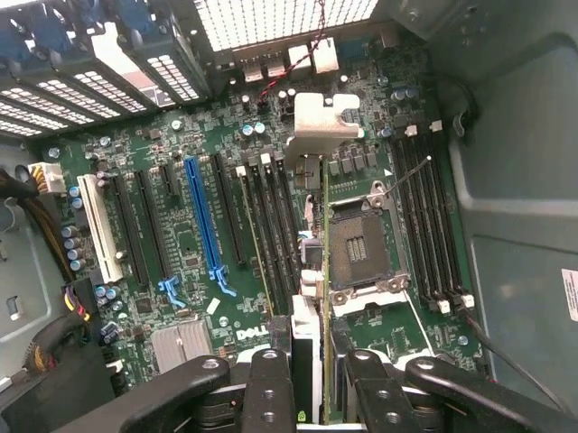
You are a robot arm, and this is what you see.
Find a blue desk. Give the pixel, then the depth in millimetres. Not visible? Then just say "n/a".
n/a
